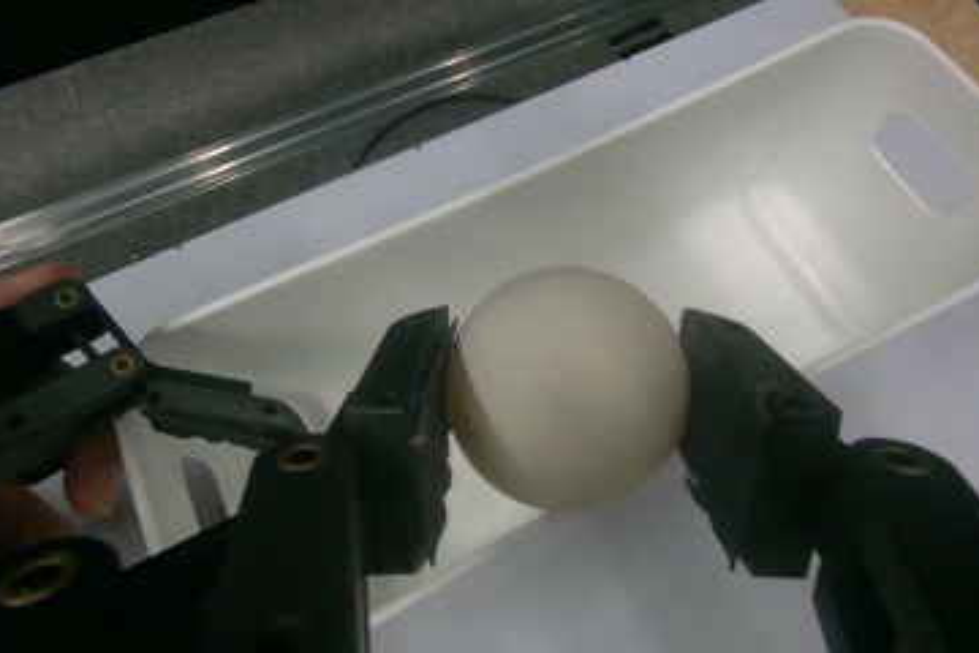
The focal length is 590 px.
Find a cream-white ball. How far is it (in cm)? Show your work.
Location: (569, 406)
Edges: (448, 414), (685, 361)
Apparent size = √((685 − 448)² + (414 − 361)²) = 243 px
Physical size ≈ 3.8 cm
Depth = focal length × physical size / apparent size = 590 × 3.8 / 243 = 9.2 cm
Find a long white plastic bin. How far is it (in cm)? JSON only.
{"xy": [692, 178], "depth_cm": 24.9}
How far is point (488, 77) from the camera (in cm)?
123.8
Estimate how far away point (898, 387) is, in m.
0.251
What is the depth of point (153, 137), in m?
1.193
